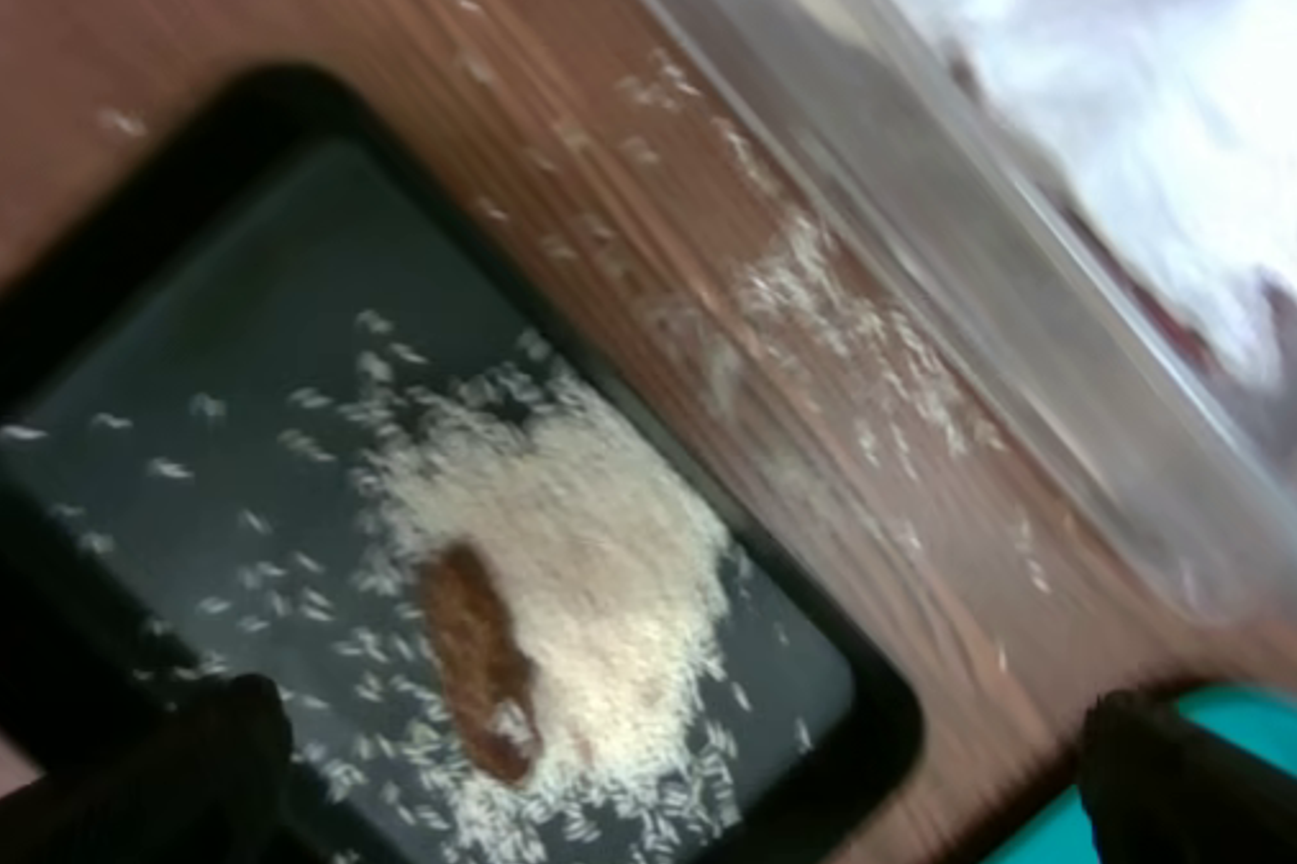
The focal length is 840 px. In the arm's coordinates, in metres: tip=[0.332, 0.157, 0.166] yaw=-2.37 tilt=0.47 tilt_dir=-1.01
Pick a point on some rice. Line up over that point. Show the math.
Rice: at (572, 542)
Going straight down, the gripper lands at: (630, 534)
Error right in the image ≈ -0.018 m
Error up in the image ≈ -0.002 m
Image right, in the arm's axes = (cos(yaw), sin(yaw)) = (cos(-2.37), sin(-2.37)) = (-0.717, -0.697)
Image up, in the arm's axes = (-sin(yaw), cos(yaw)) = (0.697, -0.717)
Move = error right * image right + error up * image up = -0.018 * (-0.717, -0.697) + (-0.002) * (0.697, -0.717) = (0.012, 0.014) m
New position = tip + move = (0.332, 0.157) + (0.012, 0.014) = (0.344, 0.171) m
Distance to move = sqrt(0.012^2 + 0.014^2) = 0.018 m
Lined up before moving (within 0.02 m)? 0.018 < 0.02, so yes
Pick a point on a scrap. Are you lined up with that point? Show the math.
Scrap: at (483, 662)
Going straight down, the gripper lands at: (630, 534)
Error right in the image ≈ -0.045 m
Error up in the image ≈ -0.041 m
Image right, in the arm's axes = (cos(yaw), sin(yaw)) = (cos(-2.37), sin(-2.37)) = (-0.717, -0.697)
Image up, in the arm's axes = (-sin(yaw), cos(yaw)) = (0.697, -0.717)
Move = error right * image right + error up * image up = -0.045 * (-0.717, -0.697) + (-0.041) * (0.697, -0.717) = (0.004, 0.061) m
New position = tip + move = (0.332, 0.157) + (0.004, 0.061) = (0.336, 0.218) m
Distance to move = sqrt(0.004^2 + 0.061^2) = 0.061 m
Lined up (within 0.02 m)? 0.061 >= 0.02, so no
